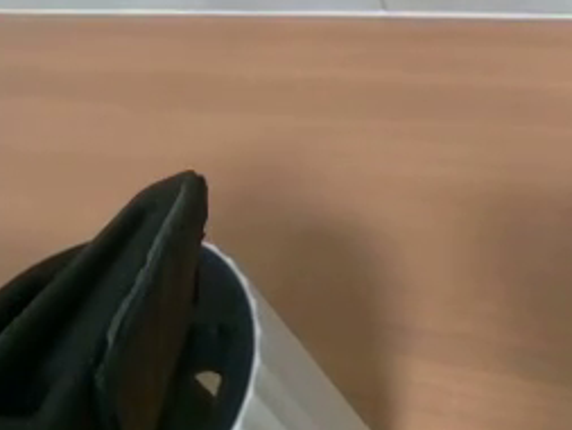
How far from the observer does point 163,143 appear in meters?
0.74

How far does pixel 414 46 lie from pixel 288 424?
19.97 inches

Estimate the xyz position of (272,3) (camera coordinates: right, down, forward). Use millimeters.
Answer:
(-12, -232, 828)

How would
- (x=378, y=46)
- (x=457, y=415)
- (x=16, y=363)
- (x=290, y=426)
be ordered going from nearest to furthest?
(x=16, y=363)
(x=290, y=426)
(x=457, y=415)
(x=378, y=46)

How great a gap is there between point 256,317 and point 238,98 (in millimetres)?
494

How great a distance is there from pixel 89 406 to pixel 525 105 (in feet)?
1.90

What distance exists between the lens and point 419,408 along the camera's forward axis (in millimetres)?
467

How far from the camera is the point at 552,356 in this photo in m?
0.46

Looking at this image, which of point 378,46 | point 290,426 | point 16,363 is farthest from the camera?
point 378,46

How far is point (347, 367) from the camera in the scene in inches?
19.88

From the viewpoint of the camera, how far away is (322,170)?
0.64 metres

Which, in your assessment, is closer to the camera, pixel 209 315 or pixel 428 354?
pixel 209 315

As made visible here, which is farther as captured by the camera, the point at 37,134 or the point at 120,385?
the point at 37,134

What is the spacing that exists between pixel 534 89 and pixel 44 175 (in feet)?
1.55

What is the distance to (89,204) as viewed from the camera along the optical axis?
2.352ft

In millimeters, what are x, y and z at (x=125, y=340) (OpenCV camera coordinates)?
(-18, 15, 93)

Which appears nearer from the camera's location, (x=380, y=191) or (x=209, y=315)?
(x=209, y=315)

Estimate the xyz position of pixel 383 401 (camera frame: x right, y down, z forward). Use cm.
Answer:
(6.3, 12.1, 48.0)

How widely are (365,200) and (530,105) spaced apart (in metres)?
0.16

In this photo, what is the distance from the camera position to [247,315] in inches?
11.31

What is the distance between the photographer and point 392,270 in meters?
0.55

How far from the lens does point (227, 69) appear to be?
79.4 cm

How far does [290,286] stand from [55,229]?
0.25 metres
